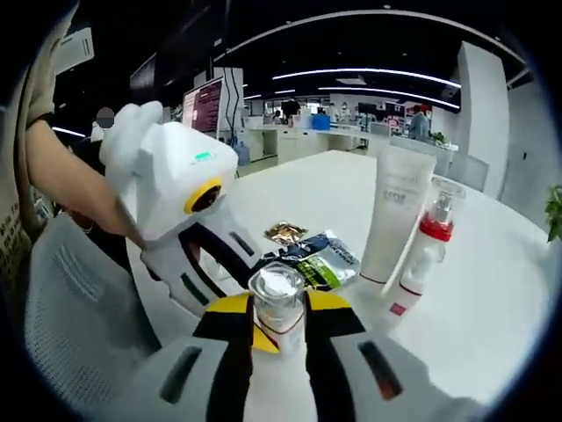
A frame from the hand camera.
Compared with the red-collared pump bottle located at (427, 242), the gold foil packet located at (285, 232) is farther from the lens by 8.9 in.
The range offset of the green-and-white sachet located at (328, 263) beyond the tall white tube located at (397, 214) is 4.5 in.
Measured from the camera, the spot at pixel (281, 299) is 3.8 in away.
Of the spot at pixel (381, 311) and the spot at pixel (130, 252), the lower depth value goes to the spot at pixel (381, 311).
The spot at pixel (341, 155) is at a depth of 39.2 in.
The estimated depth of the spot at pixel (302, 362) from the camera is 5.6 in.
The 3D distance between the red-collared pump bottle located at (427, 242) and the tall white tube located at (397, 214) comes to 1.6 in.
